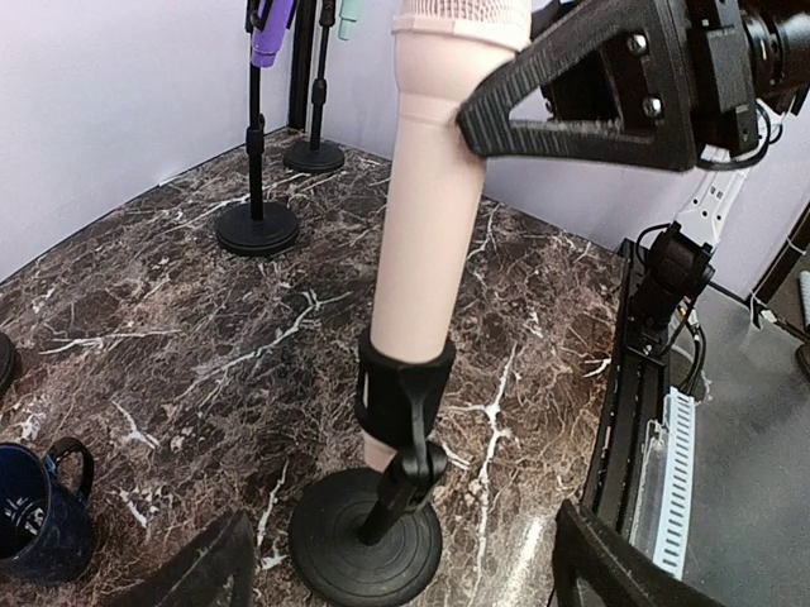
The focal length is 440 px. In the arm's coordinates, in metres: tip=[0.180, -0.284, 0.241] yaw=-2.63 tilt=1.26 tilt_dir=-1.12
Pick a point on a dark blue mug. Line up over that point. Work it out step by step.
Dark blue mug: at (46, 527)
Spot straight below the gripper: below the image
Gap right in the image ≈ -0.193 m
Gap up in the image ≈ 0.012 m
Image right, in the arm's axes = (cos(yaw), sin(yaw)) = (cos(-2.63), sin(-2.63)) = (-0.872, -0.490)
Image up, in the arm's axes = (-sin(yaw), cos(yaw)) = (0.490, -0.872)
Move = gap right × image right + gap up × image up = -0.193 × (-0.872, -0.490) + 0.012 × (0.490, -0.872) = (0.174, 0.084) m
New position = tip + move = (0.180, -0.284) + (0.174, 0.084) = (0.354, -0.200) m
Length of the move = √(0.174² + 0.084²) = 0.193 m
Lined up to begin with (within 0.02 m)? 0.193 ≥ 0.02, so no
